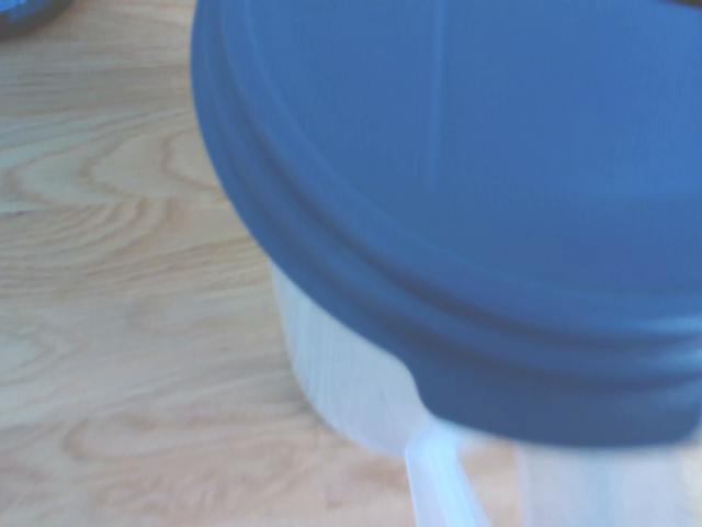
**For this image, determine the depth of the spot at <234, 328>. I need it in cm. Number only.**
30.5

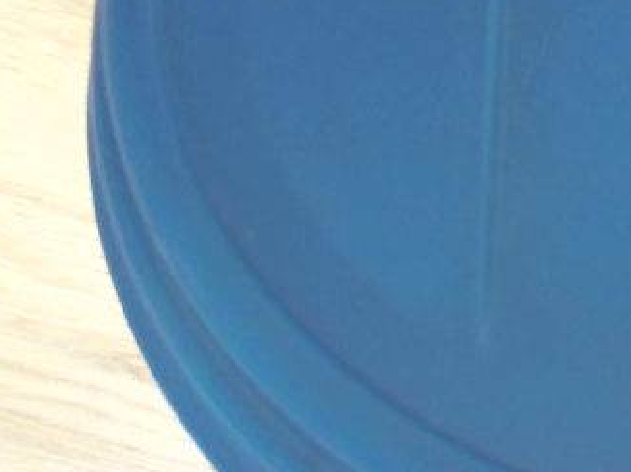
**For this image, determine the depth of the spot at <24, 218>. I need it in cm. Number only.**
35.2

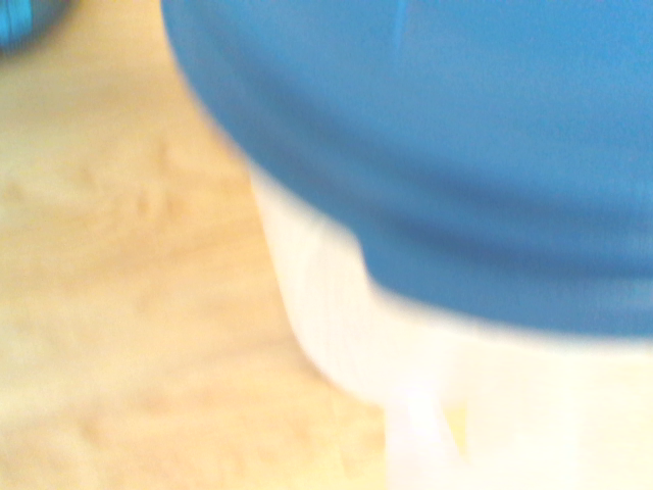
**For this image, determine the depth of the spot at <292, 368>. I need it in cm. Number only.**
27.6

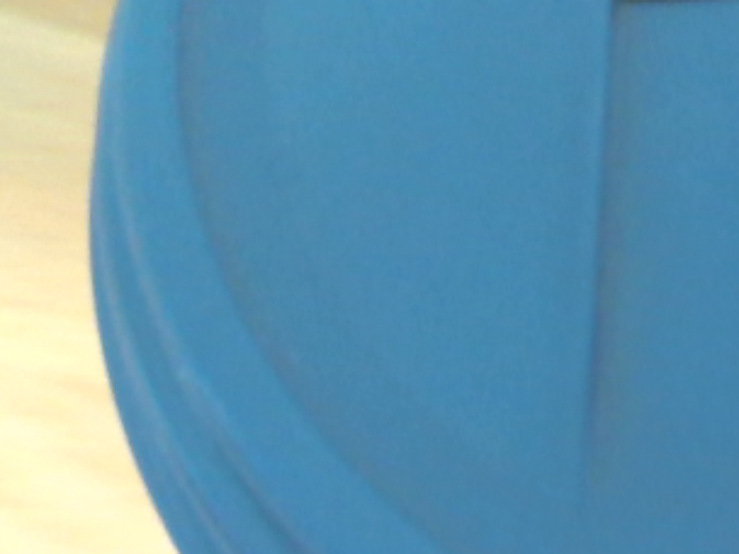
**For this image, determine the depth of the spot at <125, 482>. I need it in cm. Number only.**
39.4

